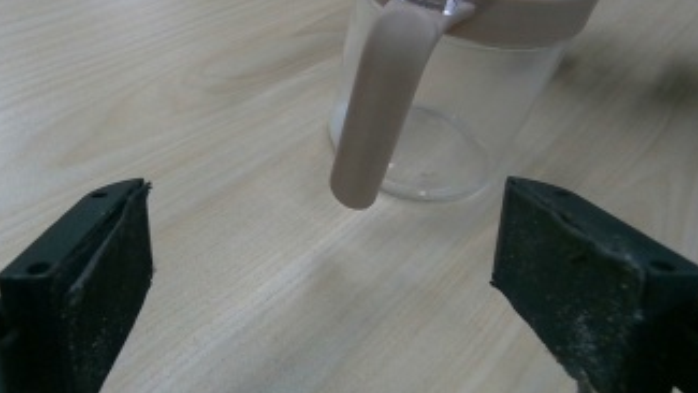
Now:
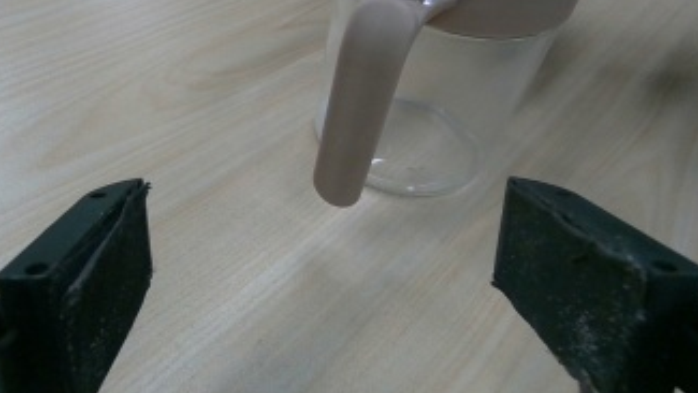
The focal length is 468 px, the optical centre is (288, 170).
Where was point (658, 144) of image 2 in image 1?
[667, 155]
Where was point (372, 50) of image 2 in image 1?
[393, 57]
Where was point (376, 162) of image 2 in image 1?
[391, 166]
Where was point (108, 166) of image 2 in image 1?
[128, 165]
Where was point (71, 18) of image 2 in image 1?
[91, 21]
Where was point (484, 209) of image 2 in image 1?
[495, 215]
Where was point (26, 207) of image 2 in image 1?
[49, 203]
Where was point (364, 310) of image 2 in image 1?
[377, 310]
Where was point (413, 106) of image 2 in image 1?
[428, 112]
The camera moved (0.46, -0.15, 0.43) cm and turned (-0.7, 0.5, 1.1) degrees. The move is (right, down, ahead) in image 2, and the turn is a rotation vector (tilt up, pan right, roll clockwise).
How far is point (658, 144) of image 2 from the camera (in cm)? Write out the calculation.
Same point in image 1: (667, 155)
Lens distortion: small
With the camera's turn undone = (667, 155) rotated by (0.7, -0.5, -1.1) degrees = (660, 142)
Shift in x = 660 - 658 = 2 px, too small to triangulate
Estimated depth ≈ 23.6 cm
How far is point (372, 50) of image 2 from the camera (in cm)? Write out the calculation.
Same point in image 1: (393, 57)
Lens distortion: small
With the camera's turn undone = (393, 57) rotated by (0.7, -0.5, -1.1) degrees = (387, 49)
Shift in x = 387 - 372 = 15 px
Pixels from centre = 387 - 288 = 99 px
Depth = (focal length · move right - pixels from centre · move ahead) / shift = (468 · 0.46 - 99 · 0.43) / 15 = (215.28 - 42.57) / 15 = 172.71 / 15 = 11.5 cm
